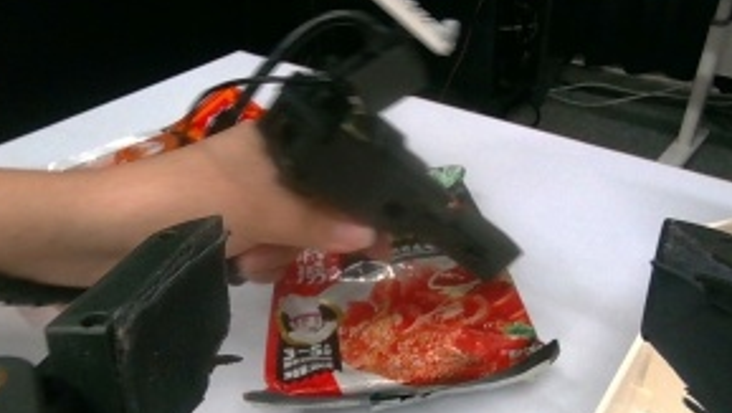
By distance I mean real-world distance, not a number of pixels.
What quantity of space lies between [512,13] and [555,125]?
0.395 meters

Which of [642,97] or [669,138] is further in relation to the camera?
[642,97]

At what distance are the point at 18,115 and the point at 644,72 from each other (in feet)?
6.672

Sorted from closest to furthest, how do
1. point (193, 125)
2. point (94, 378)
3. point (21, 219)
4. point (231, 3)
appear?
point (94, 378) → point (21, 219) → point (193, 125) → point (231, 3)

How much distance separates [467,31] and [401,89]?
57.43 inches

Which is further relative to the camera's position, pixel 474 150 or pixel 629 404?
pixel 474 150

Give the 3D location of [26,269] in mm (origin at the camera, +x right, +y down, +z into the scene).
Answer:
(-144, 27, 235)

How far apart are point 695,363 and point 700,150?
72.79 inches

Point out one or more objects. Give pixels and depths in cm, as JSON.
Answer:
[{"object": "packet", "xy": [403, 328], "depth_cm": 28.0}]

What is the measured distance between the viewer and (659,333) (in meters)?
0.092

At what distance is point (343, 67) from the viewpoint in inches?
9.17

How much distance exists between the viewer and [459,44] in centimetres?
163.4

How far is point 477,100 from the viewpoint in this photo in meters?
1.747

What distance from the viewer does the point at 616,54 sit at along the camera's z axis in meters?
2.113

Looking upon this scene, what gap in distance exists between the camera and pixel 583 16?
2.107 m

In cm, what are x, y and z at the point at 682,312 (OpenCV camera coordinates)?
(5.1, 1.7, 8.5)

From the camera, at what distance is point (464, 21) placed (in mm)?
1577

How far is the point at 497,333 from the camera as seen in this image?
27.0 cm
